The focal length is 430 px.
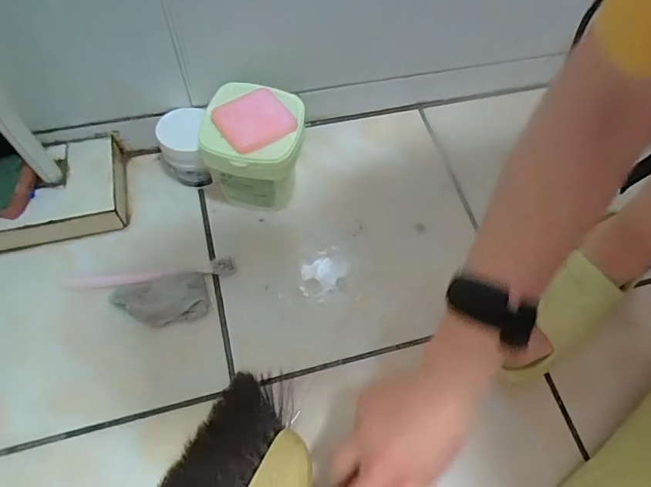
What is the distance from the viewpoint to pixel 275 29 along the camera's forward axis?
1.337ft

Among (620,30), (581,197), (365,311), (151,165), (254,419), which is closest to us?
(620,30)

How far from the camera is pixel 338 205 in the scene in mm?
529

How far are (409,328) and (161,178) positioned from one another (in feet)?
1.113

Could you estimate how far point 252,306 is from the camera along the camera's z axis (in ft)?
1.493

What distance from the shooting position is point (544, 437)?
41.6cm

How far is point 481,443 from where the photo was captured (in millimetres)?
418

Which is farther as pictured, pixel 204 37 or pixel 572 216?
pixel 204 37

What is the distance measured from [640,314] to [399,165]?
1.090 ft

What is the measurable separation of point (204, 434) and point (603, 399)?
381mm

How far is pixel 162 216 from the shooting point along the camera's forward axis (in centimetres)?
50.7

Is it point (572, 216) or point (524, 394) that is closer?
point (572, 216)

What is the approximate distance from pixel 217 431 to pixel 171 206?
25.7 cm

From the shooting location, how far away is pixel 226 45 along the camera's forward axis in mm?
435

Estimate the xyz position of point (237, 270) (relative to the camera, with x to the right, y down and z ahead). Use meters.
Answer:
(-0.096, 0.030, 0.471)

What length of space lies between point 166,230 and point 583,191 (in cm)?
40.9

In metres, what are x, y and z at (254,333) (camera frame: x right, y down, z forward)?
(-0.073, 0.092, 0.444)

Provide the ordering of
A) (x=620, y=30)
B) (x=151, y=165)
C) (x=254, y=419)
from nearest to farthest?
1. (x=620, y=30)
2. (x=254, y=419)
3. (x=151, y=165)

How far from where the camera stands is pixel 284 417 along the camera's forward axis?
41.0 cm

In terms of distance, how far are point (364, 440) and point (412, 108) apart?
45.2 cm

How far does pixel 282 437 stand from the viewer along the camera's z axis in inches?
14.87

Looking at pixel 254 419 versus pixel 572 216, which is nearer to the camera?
pixel 572 216

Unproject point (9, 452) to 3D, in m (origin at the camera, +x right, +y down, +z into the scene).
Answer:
(-0.281, 0.186, 0.387)
